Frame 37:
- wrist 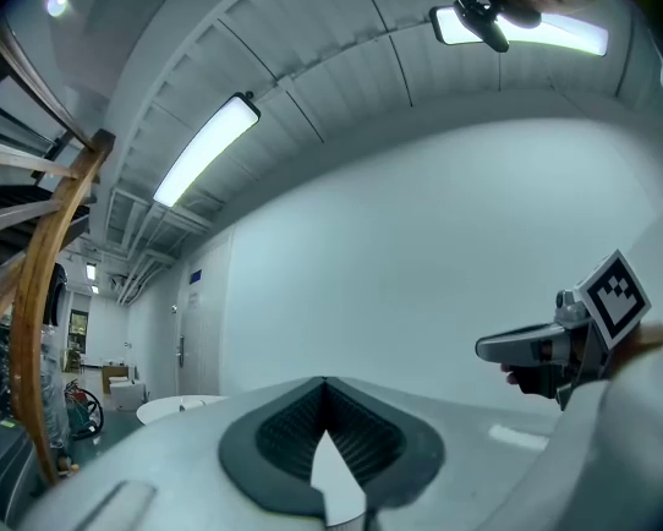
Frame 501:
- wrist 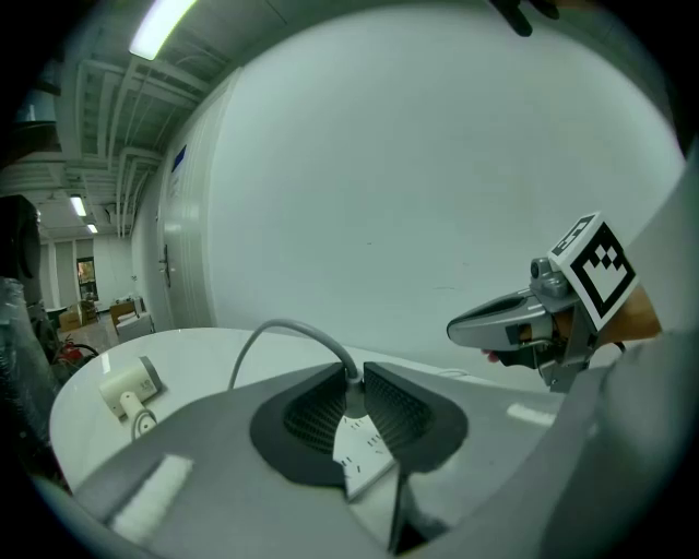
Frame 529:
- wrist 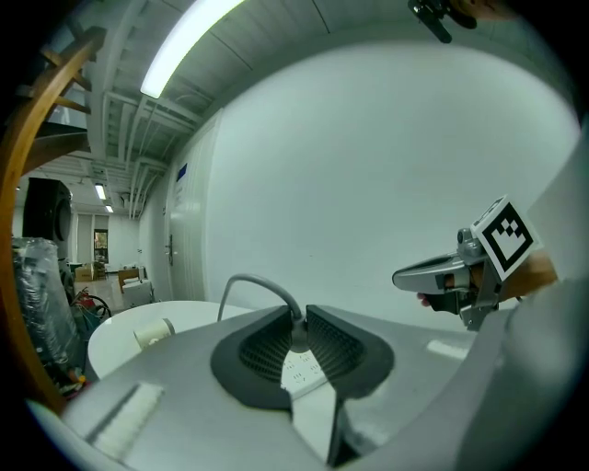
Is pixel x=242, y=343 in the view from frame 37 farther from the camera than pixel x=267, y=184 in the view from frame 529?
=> Yes.
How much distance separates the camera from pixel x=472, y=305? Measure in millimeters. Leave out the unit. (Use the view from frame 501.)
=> 289
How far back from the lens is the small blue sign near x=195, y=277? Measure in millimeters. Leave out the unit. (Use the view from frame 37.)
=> 1661
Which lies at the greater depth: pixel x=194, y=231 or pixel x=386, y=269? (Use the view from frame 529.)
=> pixel x=194, y=231
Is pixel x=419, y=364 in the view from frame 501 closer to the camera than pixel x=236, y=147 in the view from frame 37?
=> Yes.
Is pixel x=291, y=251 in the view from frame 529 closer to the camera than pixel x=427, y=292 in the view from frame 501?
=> No.
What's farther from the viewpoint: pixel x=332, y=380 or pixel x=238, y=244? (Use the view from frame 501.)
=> pixel x=238, y=244
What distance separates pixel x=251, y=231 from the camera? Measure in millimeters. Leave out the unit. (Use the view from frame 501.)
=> 454
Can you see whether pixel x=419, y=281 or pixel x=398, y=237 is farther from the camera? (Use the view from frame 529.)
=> pixel x=398, y=237
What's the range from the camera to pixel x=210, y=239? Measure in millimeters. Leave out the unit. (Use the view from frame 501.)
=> 547
